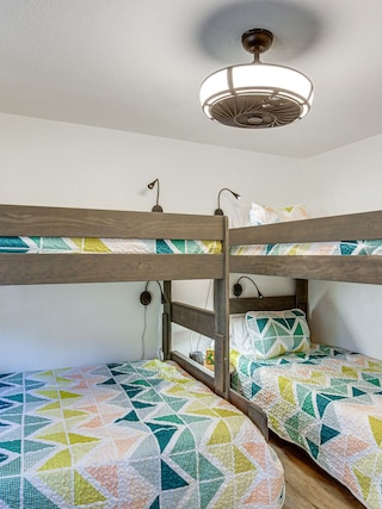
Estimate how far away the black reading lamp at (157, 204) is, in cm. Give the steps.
Edges: (154, 179), (158, 212)
True size ≈ 29.0 cm
Apparent size = √((158 − 154)² + (212 − 179)²) = 33 px
Focal length ≈ 360 px
Distance = focal length × true size ÷ apparent size = 360 × 29.0 ÷ 33 = 316.4 cm
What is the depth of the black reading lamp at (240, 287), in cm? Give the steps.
Edges: (232, 293), (262, 293)
True size ≈ 29.1 cm
Apparent size = 262 − 232 = 30 px
Distance = focal length × true size ÷ apparent size = 360 × 29.1 ÷ 30 = 349.2 cm
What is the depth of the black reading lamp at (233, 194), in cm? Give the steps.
Edges: (213, 214), (236, 192)
True size ≈ 30.3 cm
Apparent size = √((236 − 213)² + (214 − 192)²) = 32 px
Distance = focal length × true size ÷ apparent size = 360 × 30.3 ÷ 32 = 340.9 cm
